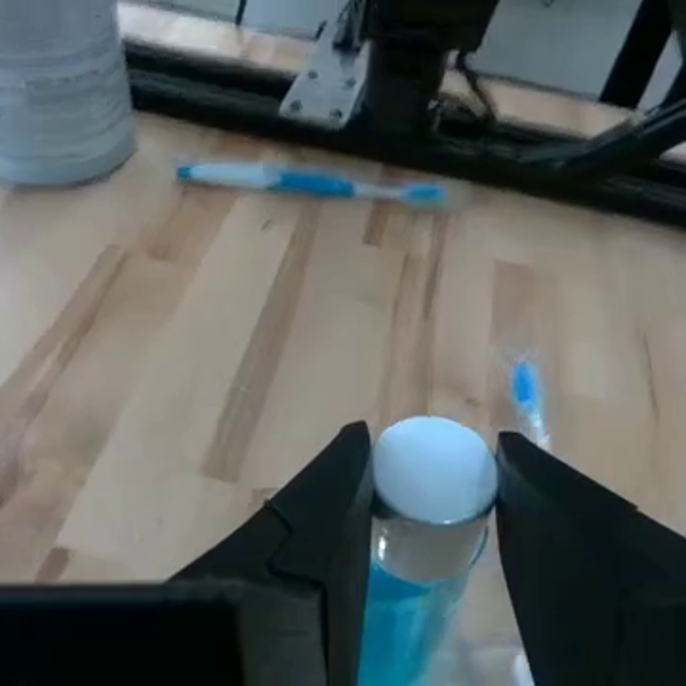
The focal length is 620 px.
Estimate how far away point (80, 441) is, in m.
0.276
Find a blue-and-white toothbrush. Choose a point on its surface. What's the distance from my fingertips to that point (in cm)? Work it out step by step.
Where the fingertips would meet: at (432, 456), depth ≈ 11.0 cm
Blue-and-white toothbrush: at (241, 174), depth ≈ 41.4 cm
Forward = object depth − fingertip depth = 41.4 − 11.0 = 30.4 cm
Right of the fingertips ≈ -10.0 cm
Down from the fingertips ≈ -13.6 cm
Straight-line distance = √(forward² + right² + down²) = √(30.4² + (-10.0)² + (-13.6)²) = 34.8 cm
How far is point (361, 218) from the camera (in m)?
0.414
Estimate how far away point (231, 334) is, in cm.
33.1
